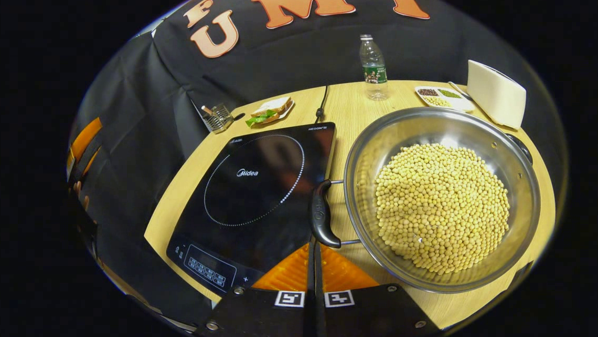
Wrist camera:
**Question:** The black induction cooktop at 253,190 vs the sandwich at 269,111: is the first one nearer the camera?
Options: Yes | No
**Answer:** Yes

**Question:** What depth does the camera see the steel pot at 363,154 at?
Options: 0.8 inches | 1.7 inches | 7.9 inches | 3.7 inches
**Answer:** 7.9 inches

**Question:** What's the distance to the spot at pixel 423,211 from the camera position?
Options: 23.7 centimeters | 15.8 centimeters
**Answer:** 15.8 centimeters

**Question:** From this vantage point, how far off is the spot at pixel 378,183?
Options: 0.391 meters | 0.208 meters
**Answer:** 0.208 meters

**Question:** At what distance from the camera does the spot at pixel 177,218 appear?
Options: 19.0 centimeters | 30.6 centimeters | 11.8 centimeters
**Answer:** 30.6 centimeters

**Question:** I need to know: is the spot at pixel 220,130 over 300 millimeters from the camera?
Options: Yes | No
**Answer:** Yes

